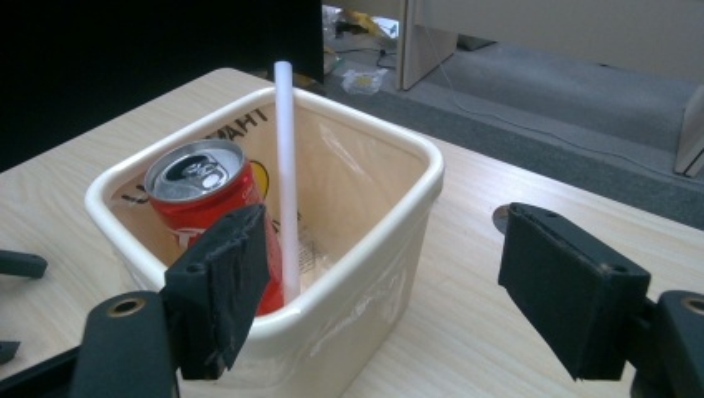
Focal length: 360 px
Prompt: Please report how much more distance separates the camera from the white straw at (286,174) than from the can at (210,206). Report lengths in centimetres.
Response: 6.2 cm

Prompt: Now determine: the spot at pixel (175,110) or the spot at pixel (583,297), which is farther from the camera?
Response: the spot at pixel (175,110)

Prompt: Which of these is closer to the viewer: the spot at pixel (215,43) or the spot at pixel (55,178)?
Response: the spot at pixel (55,178)

